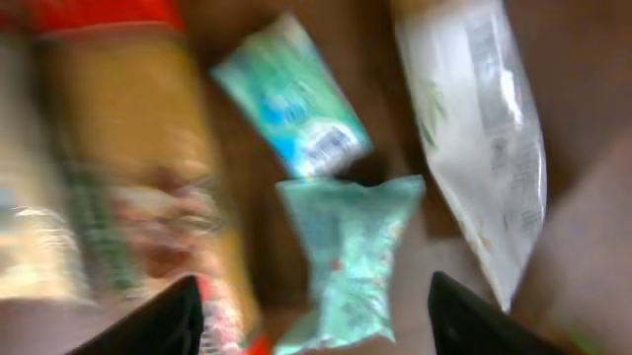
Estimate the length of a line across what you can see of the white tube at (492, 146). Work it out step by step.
True size ≈ 6.6 cm
Edges: (428, 162), (542, 135)
Size in pixels = √((542 − 428)² + (162 − 135)²) = 117 px
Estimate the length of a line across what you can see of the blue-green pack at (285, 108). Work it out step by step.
True size ≈ 5.0 cm
Edges: (255, 129), (333, 77)
Size in pixels = √((333 − 255)² + (129 − 77)²) = 94 px
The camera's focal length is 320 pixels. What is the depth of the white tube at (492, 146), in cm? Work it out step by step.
Distance from the camera = focal length × true size ÷ size in pixels = 320 × 6.6 ÷ 117 = 18.1 cm
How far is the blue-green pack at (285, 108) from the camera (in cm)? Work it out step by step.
Distance from the camera = focal length × true size ÷ size in pixels = 320 × 5.0 ÷ 94 = 17.0 cm
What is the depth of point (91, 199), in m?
0.158
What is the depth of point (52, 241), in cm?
15.0
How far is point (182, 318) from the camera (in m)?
0.082
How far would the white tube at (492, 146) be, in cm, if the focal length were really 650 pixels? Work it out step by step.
Distance from the camera = focal length × true size ÷ size in pixels = 650 × 6.6 ÷ 117 = 36.7 cm
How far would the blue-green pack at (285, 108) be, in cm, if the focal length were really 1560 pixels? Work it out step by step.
Distance from the camera = focal length × true size ÷ size in pixels = 1560 × 5.0 ÷ 94 = 83.0 cm
